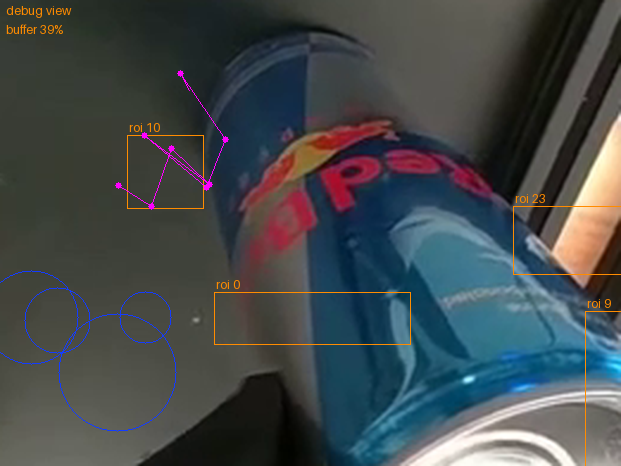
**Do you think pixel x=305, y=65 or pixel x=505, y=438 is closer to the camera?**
pixel x=505, y=438

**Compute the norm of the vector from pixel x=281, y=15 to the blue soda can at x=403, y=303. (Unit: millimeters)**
114

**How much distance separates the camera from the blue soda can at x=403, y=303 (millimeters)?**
93

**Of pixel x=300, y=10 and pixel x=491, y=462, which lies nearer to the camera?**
pixel x=491, y=462

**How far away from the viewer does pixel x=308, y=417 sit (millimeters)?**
93

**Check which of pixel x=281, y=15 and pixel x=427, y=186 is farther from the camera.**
pixel x=281, y=15

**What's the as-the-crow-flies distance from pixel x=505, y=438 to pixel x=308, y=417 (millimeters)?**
24

